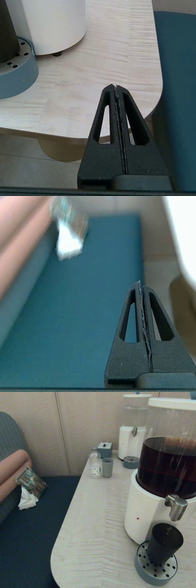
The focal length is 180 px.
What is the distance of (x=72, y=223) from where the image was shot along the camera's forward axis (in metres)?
0.98

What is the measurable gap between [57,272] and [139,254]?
0.42 m

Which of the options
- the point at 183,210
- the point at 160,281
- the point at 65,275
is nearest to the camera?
the point at 183,210

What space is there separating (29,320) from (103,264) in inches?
15.93

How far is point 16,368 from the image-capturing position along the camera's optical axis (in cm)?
58.1

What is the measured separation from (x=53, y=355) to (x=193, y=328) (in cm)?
82.8

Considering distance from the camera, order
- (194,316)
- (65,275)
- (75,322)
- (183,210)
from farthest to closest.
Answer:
(194,316) → (65,275) → (75,322) → (183,210)

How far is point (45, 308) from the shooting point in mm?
732

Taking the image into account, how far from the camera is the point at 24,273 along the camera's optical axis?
796 mm

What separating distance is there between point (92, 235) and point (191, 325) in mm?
813

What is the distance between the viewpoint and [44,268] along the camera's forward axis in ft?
3.04

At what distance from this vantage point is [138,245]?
3.116ft

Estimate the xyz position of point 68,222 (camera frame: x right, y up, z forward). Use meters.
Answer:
(-0.151, 0.375, 0.966)

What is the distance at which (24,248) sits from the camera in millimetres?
727

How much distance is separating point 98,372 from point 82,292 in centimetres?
34.1

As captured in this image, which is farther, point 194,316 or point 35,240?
point 194,316

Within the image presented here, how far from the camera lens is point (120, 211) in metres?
1.33

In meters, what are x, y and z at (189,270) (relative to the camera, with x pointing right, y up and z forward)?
(0.188, 0.049, 0.342)

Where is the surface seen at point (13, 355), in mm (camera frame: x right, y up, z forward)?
(-269, -199, 617)

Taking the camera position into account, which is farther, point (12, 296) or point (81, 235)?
point (81, 235)

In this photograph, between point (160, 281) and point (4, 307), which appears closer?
point (4, 307)

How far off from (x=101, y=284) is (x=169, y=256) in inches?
40.44

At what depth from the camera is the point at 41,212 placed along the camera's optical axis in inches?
33.40
